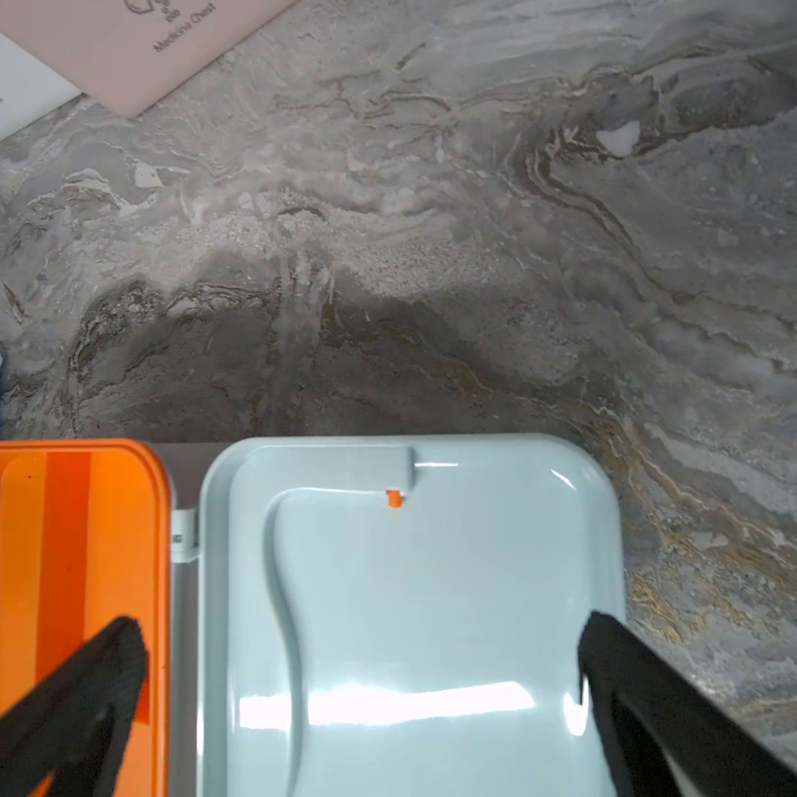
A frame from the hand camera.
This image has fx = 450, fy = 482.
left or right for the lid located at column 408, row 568 right
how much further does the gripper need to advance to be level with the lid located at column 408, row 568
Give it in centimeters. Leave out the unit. 7.5
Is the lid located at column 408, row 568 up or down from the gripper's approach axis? down
